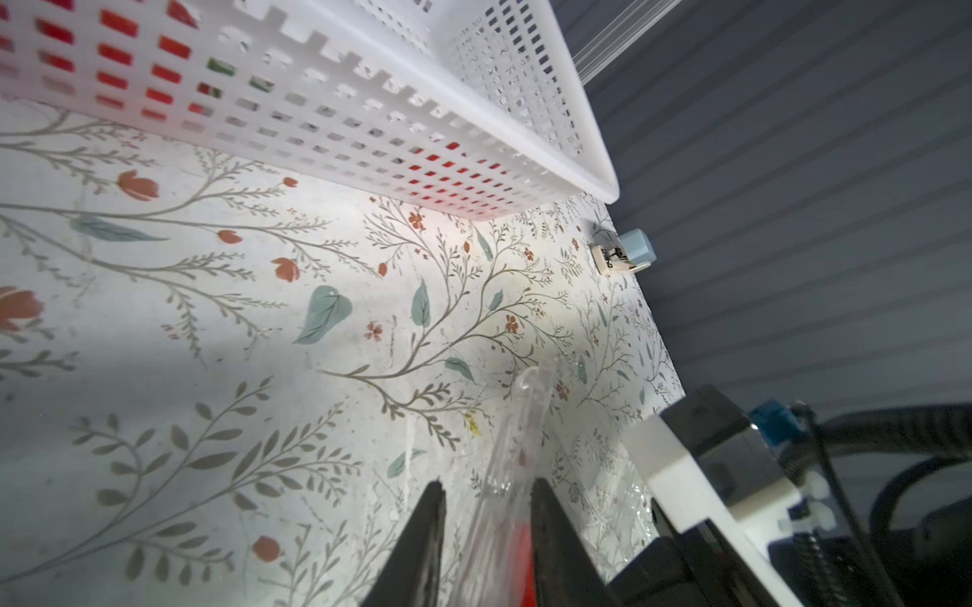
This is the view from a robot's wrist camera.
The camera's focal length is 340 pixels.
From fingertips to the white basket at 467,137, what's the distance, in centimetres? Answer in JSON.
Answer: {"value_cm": 13.3}
